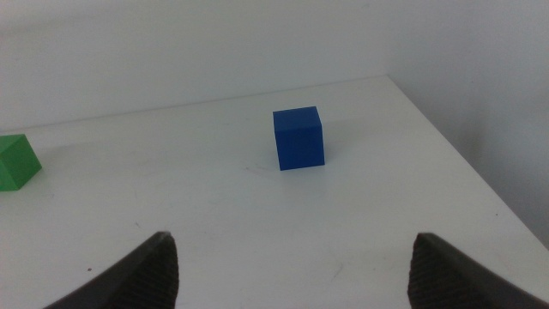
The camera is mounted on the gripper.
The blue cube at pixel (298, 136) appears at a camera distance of 16.2 inches.
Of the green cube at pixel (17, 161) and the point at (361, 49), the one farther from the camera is the point at (361, 49).
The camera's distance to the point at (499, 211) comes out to 13.3 inches.
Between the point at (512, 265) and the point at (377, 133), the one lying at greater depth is the point at (377, 133).
